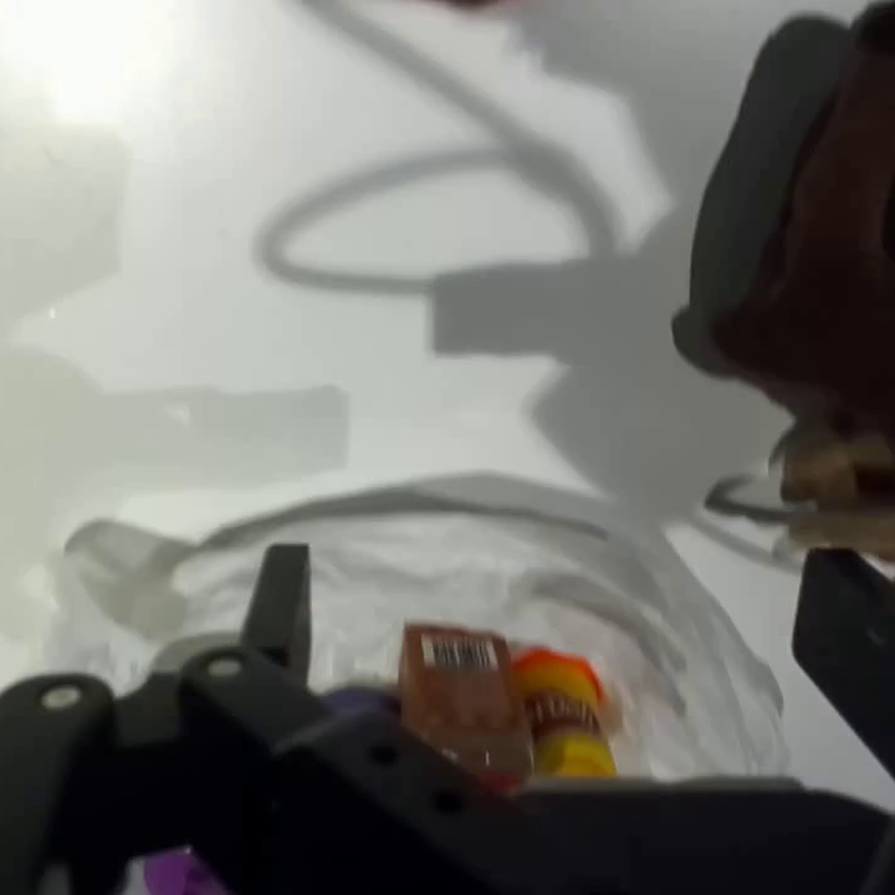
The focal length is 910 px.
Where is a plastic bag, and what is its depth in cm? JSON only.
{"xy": [423, 557], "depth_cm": 33.3}
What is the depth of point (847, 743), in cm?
44.3
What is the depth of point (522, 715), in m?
0.34
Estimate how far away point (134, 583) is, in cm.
38.0
